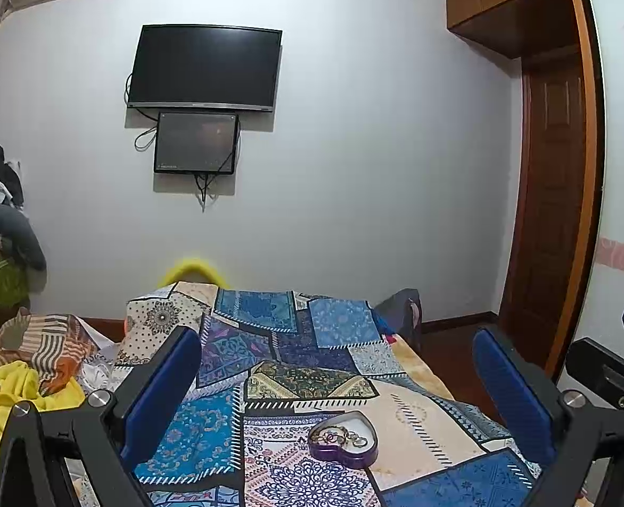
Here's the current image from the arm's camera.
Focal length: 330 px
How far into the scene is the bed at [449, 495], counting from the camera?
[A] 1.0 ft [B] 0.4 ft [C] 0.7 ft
A
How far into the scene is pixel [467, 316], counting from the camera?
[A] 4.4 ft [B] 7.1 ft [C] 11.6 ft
B
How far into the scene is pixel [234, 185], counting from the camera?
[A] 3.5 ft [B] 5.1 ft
B
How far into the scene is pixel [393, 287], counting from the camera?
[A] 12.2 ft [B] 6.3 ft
B
